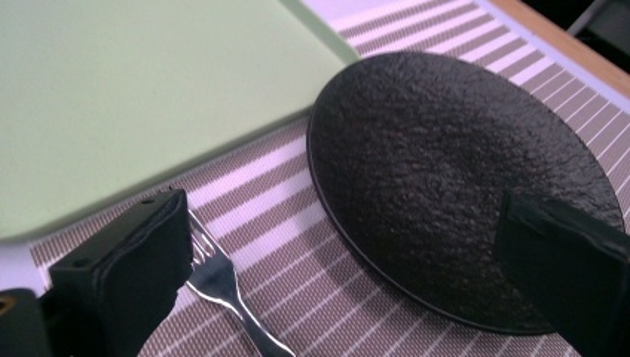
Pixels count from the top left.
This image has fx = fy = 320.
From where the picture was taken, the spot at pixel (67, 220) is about 16.5 centimeters away.
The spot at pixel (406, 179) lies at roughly 20.9 centimeters from the camera.
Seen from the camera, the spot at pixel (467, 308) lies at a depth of 15.9 centimeters.
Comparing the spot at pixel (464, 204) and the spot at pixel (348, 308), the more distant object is the spot at pixel (464, 204).
